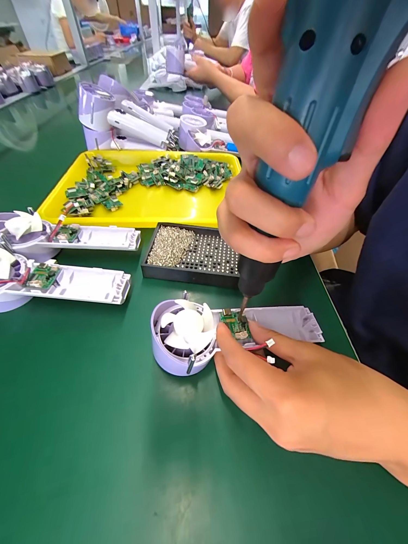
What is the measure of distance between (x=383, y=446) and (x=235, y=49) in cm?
183.4

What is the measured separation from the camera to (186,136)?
47.5cm

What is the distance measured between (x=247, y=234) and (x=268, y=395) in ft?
0.345

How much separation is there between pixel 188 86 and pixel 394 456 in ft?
3.882

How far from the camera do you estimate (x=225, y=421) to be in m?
0.305

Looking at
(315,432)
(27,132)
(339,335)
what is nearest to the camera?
(315,432)

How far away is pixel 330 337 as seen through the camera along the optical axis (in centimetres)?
22.1

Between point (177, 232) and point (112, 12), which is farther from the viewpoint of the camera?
point (112, 12)

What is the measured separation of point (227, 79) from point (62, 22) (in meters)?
1.394

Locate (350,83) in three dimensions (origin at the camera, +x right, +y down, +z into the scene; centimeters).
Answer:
(6.0, -7.7, 8.7)

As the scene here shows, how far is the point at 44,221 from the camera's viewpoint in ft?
0.961

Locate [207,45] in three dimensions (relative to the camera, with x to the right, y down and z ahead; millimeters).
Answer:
(21, -1496, 1402)

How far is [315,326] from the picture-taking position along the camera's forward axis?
0.231m

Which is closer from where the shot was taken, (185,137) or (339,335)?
(339,335)

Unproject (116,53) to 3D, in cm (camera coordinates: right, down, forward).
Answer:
(-58.7, -145.7, 141.9)

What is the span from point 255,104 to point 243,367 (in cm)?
15.9

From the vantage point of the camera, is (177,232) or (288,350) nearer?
(288,350)

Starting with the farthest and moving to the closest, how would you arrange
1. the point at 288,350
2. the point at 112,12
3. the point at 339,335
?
the point at 112,12 > the point at 339,335 > the point at 288,350

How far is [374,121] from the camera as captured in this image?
9.4 centimetres

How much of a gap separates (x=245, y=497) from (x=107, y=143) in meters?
0.607

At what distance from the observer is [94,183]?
391mm

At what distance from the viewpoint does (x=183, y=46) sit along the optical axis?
1443mm

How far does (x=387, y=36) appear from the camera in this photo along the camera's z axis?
78mm
